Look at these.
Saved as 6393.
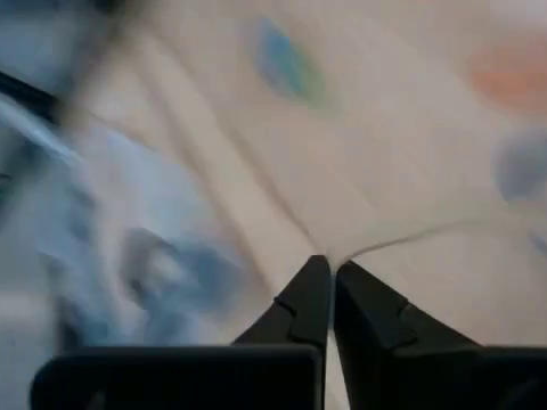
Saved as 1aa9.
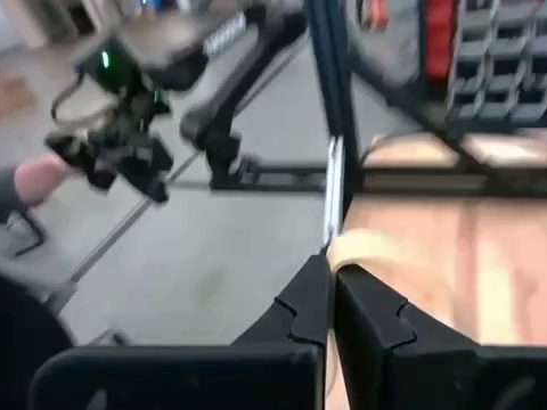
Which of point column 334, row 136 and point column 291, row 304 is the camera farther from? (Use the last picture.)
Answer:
Point column 334, row 136.
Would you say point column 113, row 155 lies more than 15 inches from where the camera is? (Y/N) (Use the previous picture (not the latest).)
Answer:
Y.
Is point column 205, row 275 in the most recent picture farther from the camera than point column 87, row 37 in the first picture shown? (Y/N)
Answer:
Y.
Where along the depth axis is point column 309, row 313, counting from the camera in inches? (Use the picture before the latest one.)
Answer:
About 2.7 inches.
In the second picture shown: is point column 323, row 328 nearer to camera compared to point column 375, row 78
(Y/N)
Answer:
Y.
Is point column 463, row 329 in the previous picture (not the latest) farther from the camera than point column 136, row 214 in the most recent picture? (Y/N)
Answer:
N.
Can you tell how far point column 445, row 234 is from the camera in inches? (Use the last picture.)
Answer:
About 19.1 inches.
